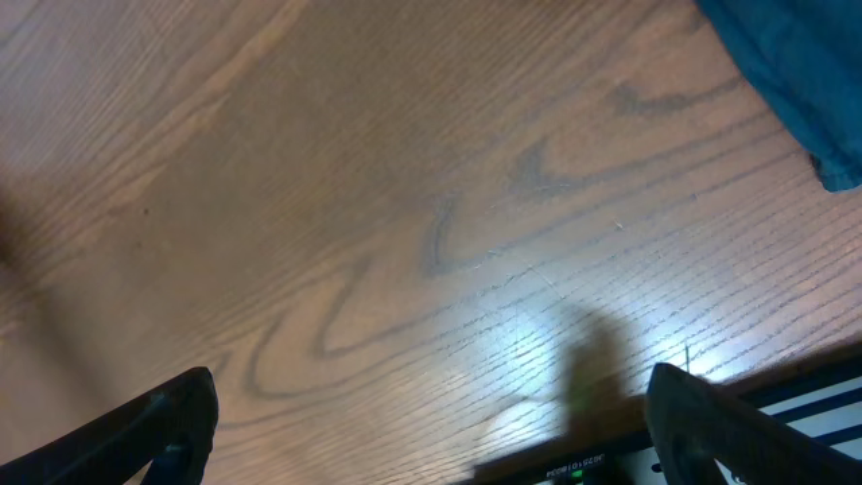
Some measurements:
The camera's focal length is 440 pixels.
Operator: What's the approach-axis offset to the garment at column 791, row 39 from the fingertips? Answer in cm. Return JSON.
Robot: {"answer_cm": 17.7}
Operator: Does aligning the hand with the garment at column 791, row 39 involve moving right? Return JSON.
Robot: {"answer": true}
